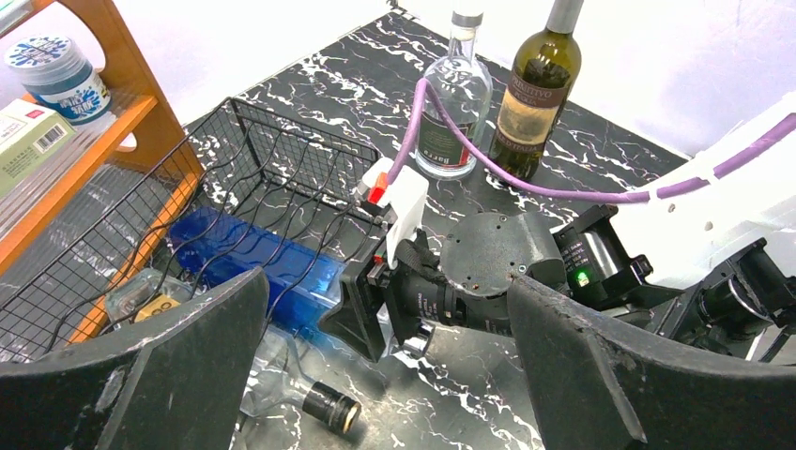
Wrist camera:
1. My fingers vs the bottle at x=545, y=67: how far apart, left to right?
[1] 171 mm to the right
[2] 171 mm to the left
[1] 171 mm to the right
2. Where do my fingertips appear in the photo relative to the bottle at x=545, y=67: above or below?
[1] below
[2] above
[1] below
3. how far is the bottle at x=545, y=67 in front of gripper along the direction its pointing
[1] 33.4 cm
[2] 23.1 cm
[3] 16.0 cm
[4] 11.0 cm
[1] 33.4 cm
